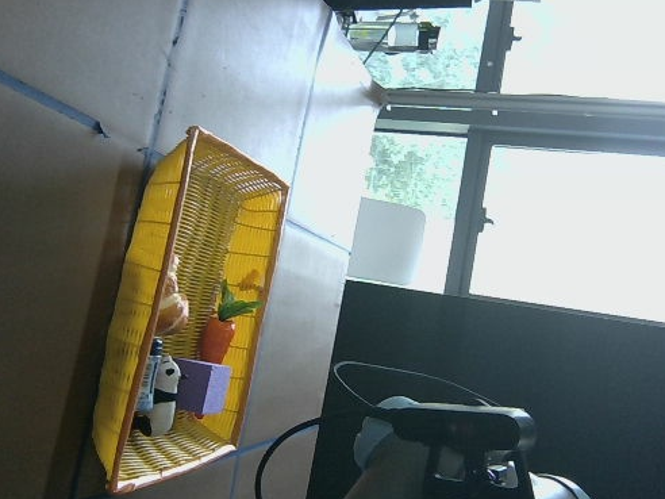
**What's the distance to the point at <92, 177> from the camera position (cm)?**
64.0 cm

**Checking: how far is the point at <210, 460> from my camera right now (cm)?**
82.5 cm

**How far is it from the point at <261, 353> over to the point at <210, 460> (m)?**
0.282 m

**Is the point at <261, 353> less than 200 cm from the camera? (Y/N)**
Y

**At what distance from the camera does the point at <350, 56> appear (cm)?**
130.8 cm

